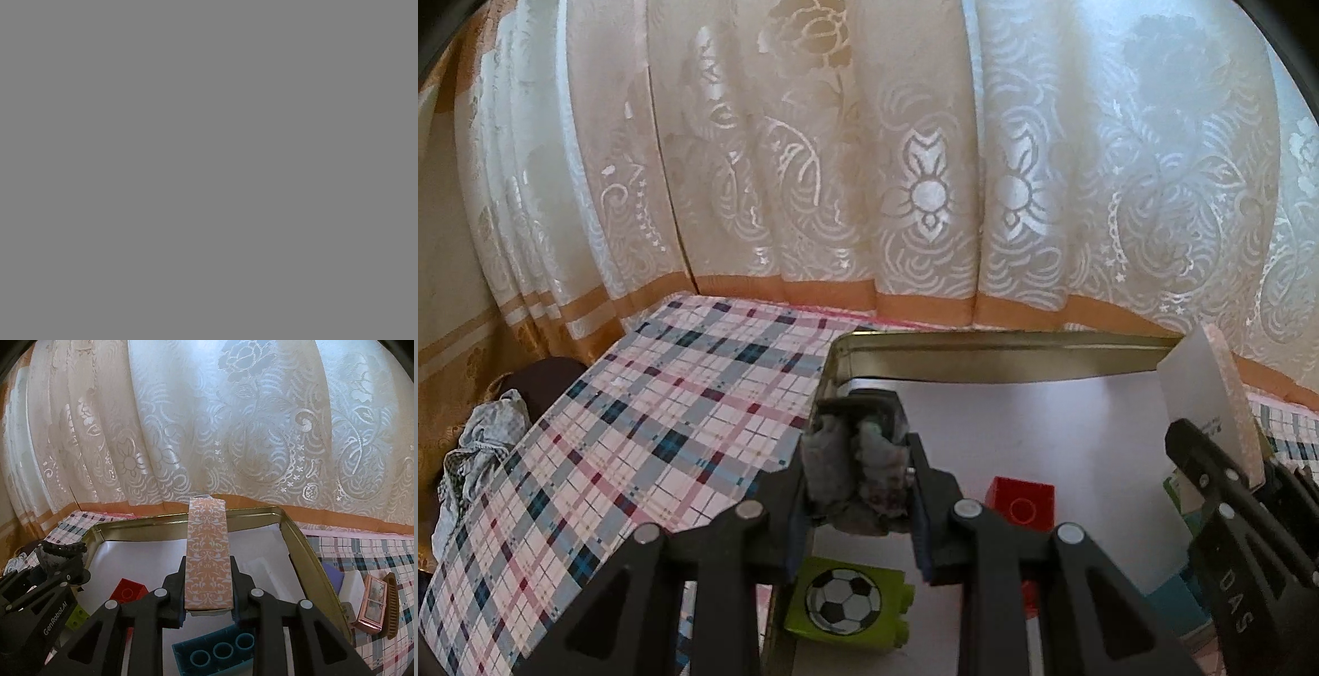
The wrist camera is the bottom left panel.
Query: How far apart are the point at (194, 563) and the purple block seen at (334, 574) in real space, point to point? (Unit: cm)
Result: I get 16 cm.
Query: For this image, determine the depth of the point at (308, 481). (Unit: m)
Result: 0.20 m, roughly.
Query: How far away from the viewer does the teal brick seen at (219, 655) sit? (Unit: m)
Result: Roughly 0.07 m from the viewpoint.
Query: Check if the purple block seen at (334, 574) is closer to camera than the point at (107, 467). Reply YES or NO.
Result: YES
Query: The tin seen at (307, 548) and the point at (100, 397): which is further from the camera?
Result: Farther: the point at (100, 397)
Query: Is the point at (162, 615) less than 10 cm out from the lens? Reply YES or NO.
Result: YES
